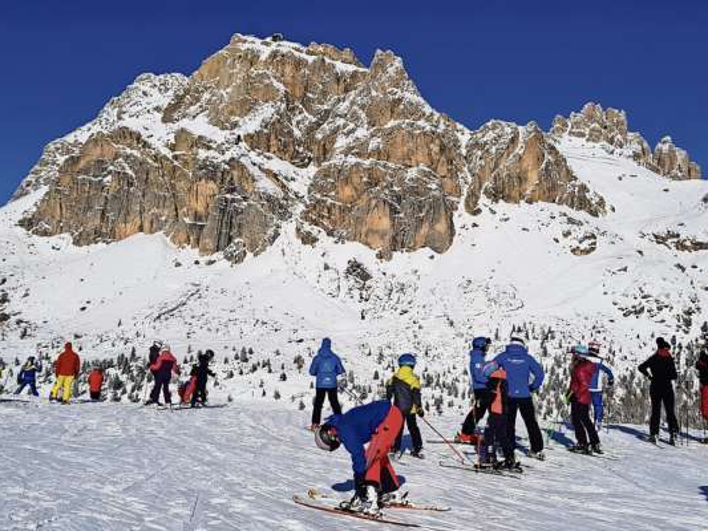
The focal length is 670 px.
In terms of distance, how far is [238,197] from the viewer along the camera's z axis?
63494 millimetres

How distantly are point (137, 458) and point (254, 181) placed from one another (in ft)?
181

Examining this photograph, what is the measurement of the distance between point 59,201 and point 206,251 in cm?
2045

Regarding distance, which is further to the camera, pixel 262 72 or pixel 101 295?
pixel 262 72

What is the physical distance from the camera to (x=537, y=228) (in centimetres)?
6273

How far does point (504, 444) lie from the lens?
11.1 m

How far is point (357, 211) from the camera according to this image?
62314 millimetres

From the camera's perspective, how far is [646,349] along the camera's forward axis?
41.4 meters

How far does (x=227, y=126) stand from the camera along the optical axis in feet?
239

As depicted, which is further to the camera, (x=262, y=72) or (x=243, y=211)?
(x=262, y=72)

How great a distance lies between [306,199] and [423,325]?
23.7 meters

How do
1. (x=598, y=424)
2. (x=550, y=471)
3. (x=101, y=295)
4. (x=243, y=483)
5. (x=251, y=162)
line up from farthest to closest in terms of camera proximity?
(x=251, y=162), (x=101, y=295), (x=598, y=424), (x=550, y=471), (x=243, y=483)

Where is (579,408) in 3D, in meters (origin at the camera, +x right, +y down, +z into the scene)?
(4.50, 2.84, 13.23)

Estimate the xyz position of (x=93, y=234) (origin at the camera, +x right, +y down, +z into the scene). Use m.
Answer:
(-26.15, -3.14, 67.55)

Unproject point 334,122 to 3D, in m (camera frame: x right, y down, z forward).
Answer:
(-2.23, -16.03, 74.98)

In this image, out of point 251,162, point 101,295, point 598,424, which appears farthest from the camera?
point 251,162

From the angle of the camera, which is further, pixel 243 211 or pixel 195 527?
pixel 243 211

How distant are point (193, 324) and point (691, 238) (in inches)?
1784

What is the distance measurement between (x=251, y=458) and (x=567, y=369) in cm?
2787

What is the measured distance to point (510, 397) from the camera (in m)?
11.3

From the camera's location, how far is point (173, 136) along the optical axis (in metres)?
71.6

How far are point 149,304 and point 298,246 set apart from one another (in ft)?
47.4

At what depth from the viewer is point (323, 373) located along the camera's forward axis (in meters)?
15.4
